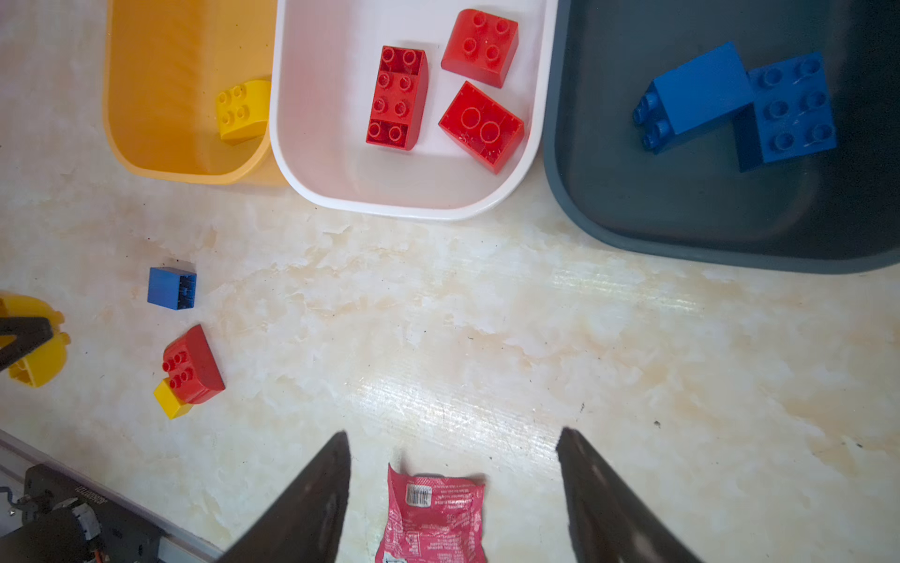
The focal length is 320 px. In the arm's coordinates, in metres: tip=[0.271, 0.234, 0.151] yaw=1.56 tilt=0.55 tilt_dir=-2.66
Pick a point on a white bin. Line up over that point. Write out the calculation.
White bin: at (312, 161)
Going straight down, the gripper lands at: (504, 345)
Error right in the picture: about -0.122 m
Error up in the picture: about 0.121 m
Picture right, in the arm's axes = (cos(yaw), sin(yaw)) = (cos(1.56), sin(1.56)) = (0.011, 1.000)
Picture up, in the arm's axes = (-sin(yaw), cos(yaw)) = (-1.000, 0.011)
Move = error right * picture right + error up * picture up = -0.122 * (0.011, 1.000) + 0.121 * (-1.000, 0.011) = (-0.122, -0.121) m
New position = tip + move = (0.271, 0.234) + (-0.122, -0.121) = (0.149, 0.113) m
Distance to move = sqrt((-0.122)^2 + (-0.121)^2) = 0.172 m
Lined up before the move (within 0.02 m)? 0.172 >= 0.02, so no
